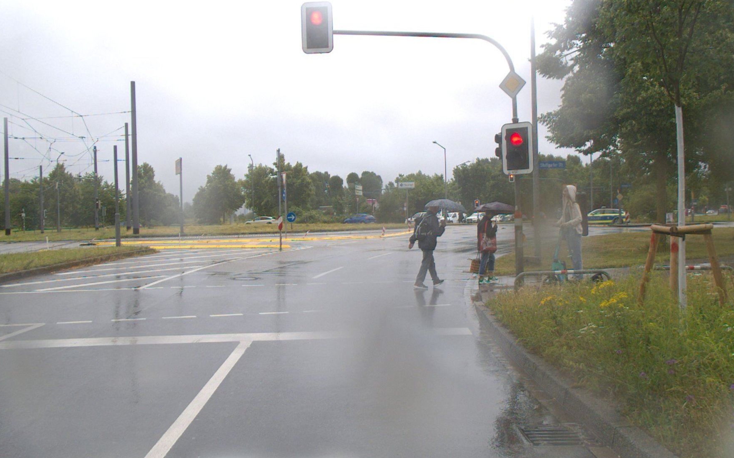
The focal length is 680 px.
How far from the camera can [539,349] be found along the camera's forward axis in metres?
6.90

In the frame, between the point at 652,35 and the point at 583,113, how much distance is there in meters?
15.0

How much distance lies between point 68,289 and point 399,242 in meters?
31.0

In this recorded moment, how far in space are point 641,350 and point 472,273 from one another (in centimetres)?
942

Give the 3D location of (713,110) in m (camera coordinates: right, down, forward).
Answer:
(9.79, -3.20, 18.97)

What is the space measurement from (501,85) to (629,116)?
7.93 m

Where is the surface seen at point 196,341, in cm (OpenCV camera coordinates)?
(-207, 130, 822)

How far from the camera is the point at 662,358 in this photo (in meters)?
4.79

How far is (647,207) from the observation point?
75.2 meters

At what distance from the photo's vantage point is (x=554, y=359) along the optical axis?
6341mm

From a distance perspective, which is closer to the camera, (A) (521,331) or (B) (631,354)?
(B) (631,354)

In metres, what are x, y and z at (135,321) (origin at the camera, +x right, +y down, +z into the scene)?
(-3.26, 1.23, 9.57)

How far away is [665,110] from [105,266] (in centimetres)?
1646

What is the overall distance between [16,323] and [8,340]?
1.35m

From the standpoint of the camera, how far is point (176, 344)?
7.88 metres

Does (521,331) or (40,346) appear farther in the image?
(40,346)

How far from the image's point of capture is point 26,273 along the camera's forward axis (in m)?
15.3

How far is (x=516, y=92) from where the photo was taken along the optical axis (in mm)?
13699

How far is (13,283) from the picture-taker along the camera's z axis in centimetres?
1454

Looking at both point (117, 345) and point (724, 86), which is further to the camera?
point (724, 86)

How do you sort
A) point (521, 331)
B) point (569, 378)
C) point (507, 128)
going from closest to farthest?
point (569, 378) < point (521, 331) < point (507, 128)

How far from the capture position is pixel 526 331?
7.39 metres

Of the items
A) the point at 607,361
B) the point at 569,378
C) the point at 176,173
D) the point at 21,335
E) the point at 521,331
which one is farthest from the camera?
the point at 176,173
